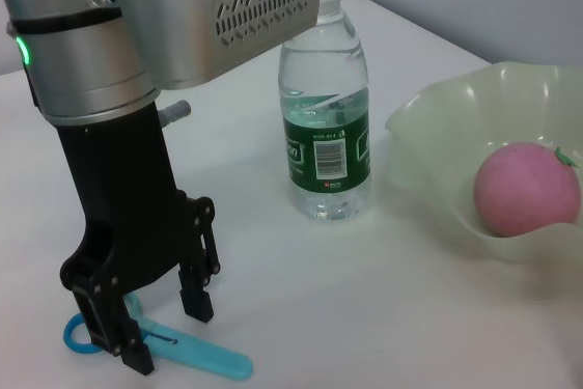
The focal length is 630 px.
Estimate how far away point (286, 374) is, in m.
0.353
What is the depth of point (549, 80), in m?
0.496
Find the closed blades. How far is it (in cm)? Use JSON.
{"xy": [200, 357], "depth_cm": 36.5}
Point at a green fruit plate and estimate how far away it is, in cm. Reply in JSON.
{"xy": [438, 130], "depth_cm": 48.7}
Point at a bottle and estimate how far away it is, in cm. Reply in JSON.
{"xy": [326, 130], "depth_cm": 41.6}
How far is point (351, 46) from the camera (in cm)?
40.3
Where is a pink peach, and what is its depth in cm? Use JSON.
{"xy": [526, 189], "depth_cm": 38.6}
